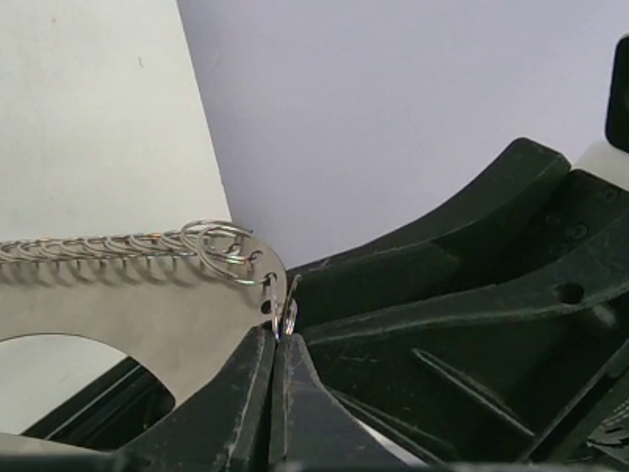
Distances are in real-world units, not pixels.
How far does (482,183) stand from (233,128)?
57.5 centimetres

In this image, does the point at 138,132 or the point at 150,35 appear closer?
the point at 138,132

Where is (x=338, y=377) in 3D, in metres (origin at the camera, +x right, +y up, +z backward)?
(0.006, -0.037, -0.160)

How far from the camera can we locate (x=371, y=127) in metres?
0.715

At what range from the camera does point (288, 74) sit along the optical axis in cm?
72.5

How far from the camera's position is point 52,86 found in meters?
0.483

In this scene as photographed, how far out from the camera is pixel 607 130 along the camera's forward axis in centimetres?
22.5

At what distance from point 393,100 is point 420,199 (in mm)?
115

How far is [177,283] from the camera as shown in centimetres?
17.9

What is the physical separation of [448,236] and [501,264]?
0.028 meters

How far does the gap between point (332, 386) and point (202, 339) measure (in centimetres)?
3.9

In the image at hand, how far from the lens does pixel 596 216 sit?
202mm

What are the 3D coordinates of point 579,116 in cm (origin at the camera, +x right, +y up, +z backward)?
(27.6, 12.4, -65.4)

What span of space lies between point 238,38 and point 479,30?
0.890 feet

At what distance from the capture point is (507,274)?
21.2 centimetres

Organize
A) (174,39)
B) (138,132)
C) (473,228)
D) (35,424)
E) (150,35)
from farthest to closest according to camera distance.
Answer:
(174,39), (150,35), (138,132), (35,424), (473,228)

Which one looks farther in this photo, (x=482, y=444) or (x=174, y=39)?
(x=174, y=39)

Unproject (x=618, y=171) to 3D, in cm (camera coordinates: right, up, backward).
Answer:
(10.5, 2.2, -21.6)

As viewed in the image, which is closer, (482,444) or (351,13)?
(482,444)

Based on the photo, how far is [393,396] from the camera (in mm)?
168

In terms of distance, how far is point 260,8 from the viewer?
2.348ft

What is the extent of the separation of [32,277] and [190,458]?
5.87 inches

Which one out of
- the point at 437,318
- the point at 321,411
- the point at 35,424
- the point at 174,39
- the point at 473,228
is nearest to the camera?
the point at 321,411
